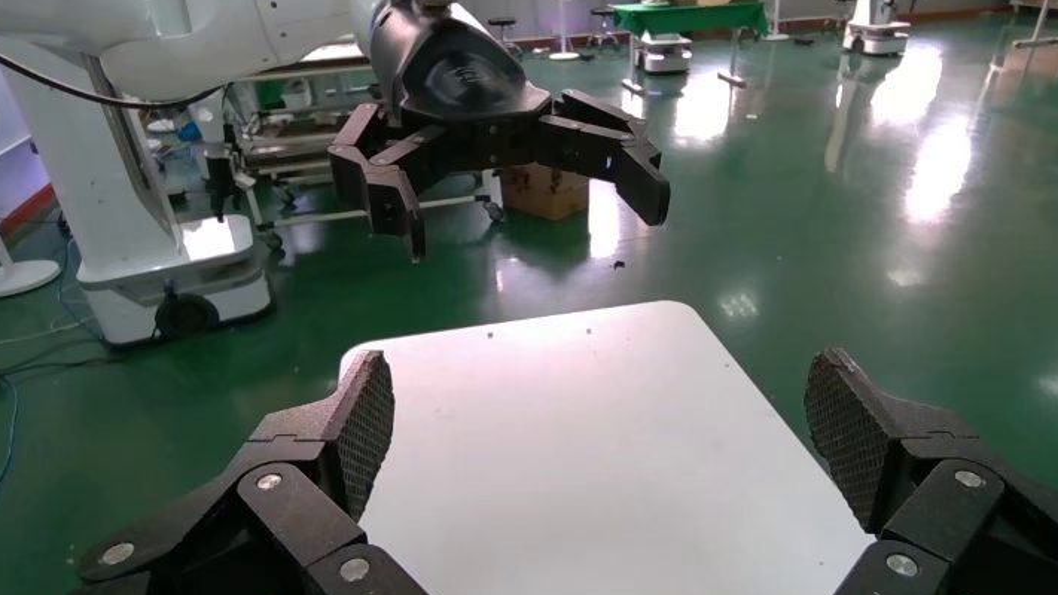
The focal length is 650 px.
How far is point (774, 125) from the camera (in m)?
4.056
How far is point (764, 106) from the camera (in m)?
4.441
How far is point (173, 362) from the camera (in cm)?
209.2
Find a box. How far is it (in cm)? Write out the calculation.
Pixel: (543, 192)
Edge pixels: (501, 181), (588, 203)
Size in the image = √((588 − 501)² + (203 − 181)²) = 90 px
Real size ≈ 42.8 cm
Distance = focal length × real size / size in the image = 650 × 42.8 / 90 = 309.1 cm
